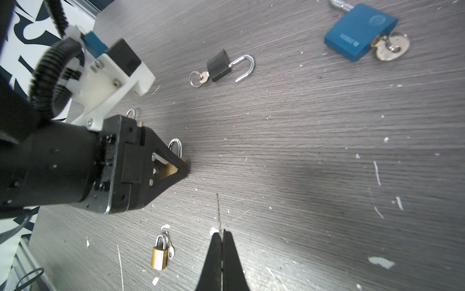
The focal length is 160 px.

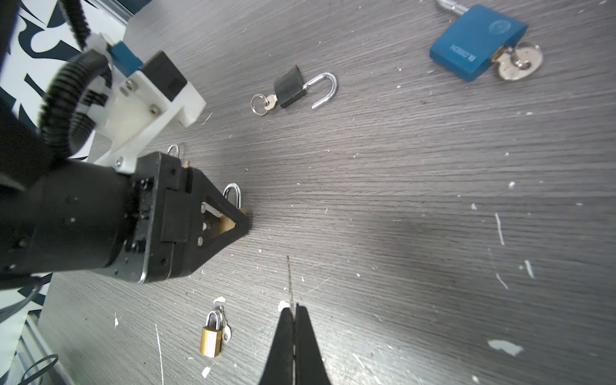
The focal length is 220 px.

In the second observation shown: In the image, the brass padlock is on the left.
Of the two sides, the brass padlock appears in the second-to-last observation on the left.
